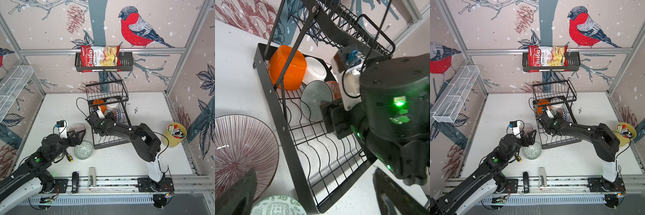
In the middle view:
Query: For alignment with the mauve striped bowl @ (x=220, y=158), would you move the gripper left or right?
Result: Left.
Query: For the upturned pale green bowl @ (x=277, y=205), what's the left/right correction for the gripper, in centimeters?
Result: 5.8 centimeters to the left.
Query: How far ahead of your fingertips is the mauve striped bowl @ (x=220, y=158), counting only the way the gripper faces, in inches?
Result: 2.8 inches.
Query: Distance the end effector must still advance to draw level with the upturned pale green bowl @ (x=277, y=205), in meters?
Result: 0.045 meters.
